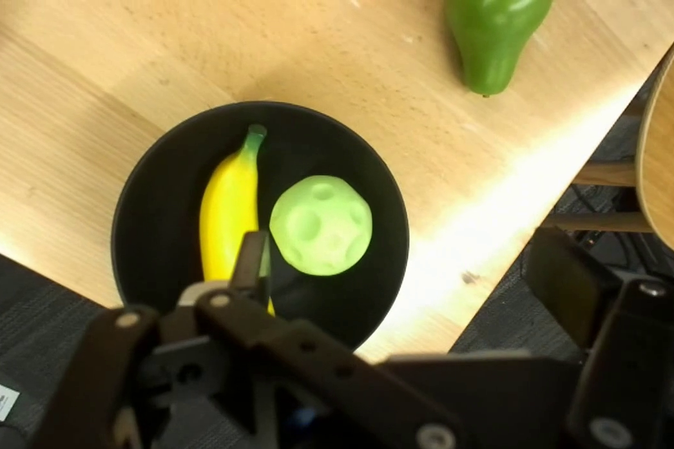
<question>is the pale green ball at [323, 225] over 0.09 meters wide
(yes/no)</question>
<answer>no</answer>
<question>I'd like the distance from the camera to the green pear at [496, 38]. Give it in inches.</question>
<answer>12 inches or so.</answer>
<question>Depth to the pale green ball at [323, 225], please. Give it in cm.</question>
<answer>It's roughly 28 centimeters from the lens.</answer>
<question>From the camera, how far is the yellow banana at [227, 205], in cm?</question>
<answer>Approximately 30 centimeters.</answer>
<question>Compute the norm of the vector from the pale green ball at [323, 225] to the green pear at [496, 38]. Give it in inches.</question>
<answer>About 6 inches apart.</answer>
